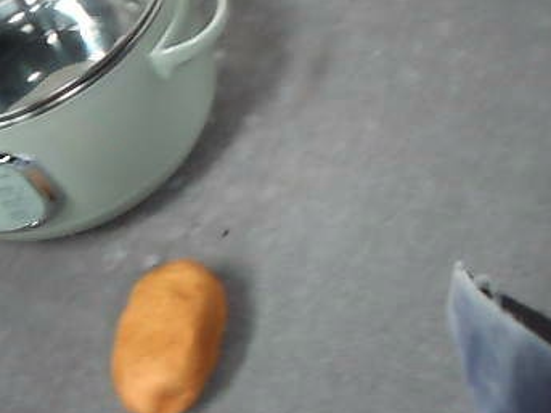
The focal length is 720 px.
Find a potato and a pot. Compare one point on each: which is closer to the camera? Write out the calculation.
Potato: pixel (169, 331), depth: about 39.8 cm
Pot: pixel (20, 58), depth: about 57.2 cm
Compare the depths: 39.8 < 57.2
Answer: potato
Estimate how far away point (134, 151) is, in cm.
45.9
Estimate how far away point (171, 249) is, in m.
0.489
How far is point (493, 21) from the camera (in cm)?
54.0
